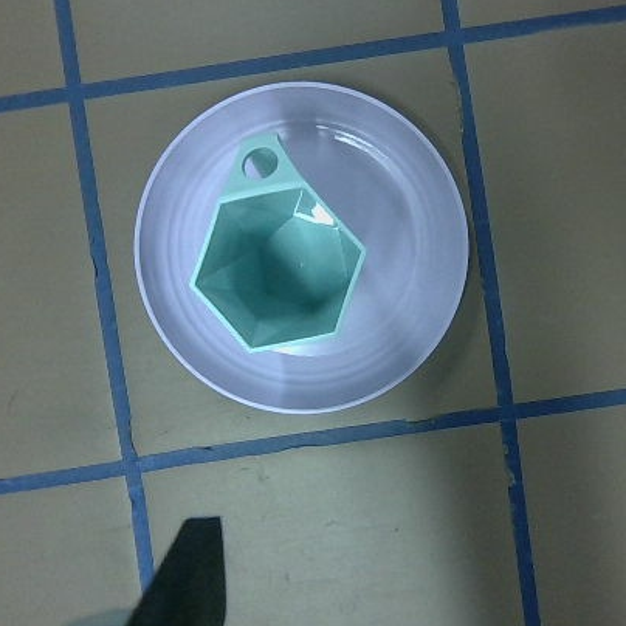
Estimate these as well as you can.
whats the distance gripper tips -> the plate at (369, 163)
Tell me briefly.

The plate at (369, 163) lies roughly 0.313 metres from the fingertips.

